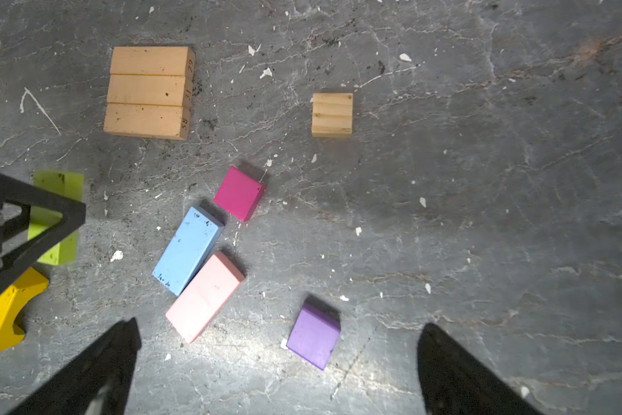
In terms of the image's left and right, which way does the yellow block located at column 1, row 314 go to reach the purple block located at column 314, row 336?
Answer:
right
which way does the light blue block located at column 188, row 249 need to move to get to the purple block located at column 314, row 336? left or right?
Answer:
right
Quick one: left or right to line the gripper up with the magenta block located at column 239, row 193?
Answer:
left
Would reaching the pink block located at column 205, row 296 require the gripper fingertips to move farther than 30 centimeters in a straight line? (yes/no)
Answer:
no
